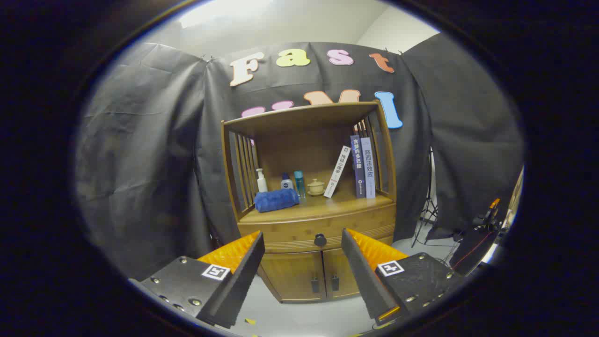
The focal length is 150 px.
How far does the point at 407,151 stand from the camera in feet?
2.728

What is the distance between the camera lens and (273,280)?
19.21 inches

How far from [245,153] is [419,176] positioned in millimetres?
1126

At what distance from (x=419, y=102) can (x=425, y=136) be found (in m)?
0.326

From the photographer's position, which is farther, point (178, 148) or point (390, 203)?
point (178, 148)

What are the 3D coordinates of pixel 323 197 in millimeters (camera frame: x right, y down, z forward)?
(95, 118, 673)

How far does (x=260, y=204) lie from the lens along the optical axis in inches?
21.48

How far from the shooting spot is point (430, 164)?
2.852 ft

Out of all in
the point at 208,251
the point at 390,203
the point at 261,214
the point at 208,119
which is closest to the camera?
the point at 390,203

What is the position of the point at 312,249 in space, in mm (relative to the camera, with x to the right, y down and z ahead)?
(34, 290, 460)

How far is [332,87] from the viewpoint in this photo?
783 millimetres

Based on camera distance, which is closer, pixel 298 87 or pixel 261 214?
pixel 261 214

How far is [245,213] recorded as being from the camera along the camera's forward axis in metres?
0.535

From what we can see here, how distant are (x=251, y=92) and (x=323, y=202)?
82.0 centimetres

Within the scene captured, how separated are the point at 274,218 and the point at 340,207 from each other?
0.758 ft

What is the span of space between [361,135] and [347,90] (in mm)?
417

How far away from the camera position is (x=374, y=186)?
1.742 feet

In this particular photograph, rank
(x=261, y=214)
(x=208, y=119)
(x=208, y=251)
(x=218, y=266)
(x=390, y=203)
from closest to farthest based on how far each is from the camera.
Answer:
(x=218, y=266)
(x=390, y=203)
(x=261, y=214)
(x=208, y=251)
(x=208, y=119)

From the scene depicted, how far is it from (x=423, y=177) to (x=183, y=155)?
1.557 metres

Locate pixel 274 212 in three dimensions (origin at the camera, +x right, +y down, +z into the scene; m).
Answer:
(-0.104, 0.161, 0.551)

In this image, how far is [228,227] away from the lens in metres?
0.777

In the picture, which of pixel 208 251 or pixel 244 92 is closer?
pixel 208 251

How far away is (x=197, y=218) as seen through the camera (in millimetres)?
662
